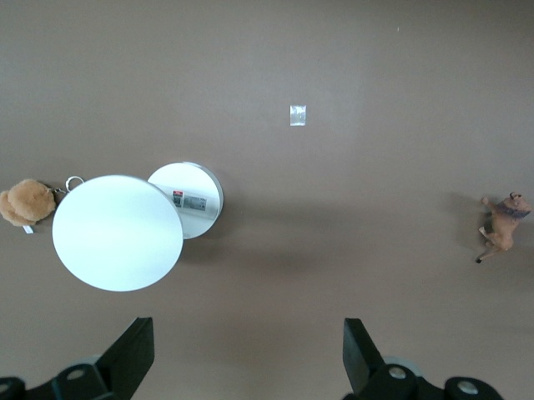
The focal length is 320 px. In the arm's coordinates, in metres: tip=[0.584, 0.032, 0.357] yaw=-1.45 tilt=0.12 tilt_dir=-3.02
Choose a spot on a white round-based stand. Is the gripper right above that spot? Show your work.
White round-based stand: at (118, 231)
Spot straight below the gripper: (262, 196)
Offset right in the image ≈ -0.133 m
Offset up in the image ≈ 0.010 m, ignoring height (the point only appears below the landing spot because of the viewpoint)
Image right, in the arm's axes = (cos(yaw), sin(yaw)) = (cos(-1.45), sin(-1.45)) = (0.121, -0.993)
Image up, in the arm's axes = (-sin(yaw), cos(yaw)) = (0.993, 0.121)
Move = offset right × image right + offset up × image up = -0.133 × (0.121, -0.993) + 0.010 × (0.993, 0.121) = (-0.006, 0.133) m
New position = tip + move = (0.584, 0.032) + (-0.006, 0.133) = (0.578, 0.165) m
Length of the move = √((-0.006)² + 0.133²) = 0.133 m
Lined up (within 0.02 m)? 0.133 ≥ 0.02, so no
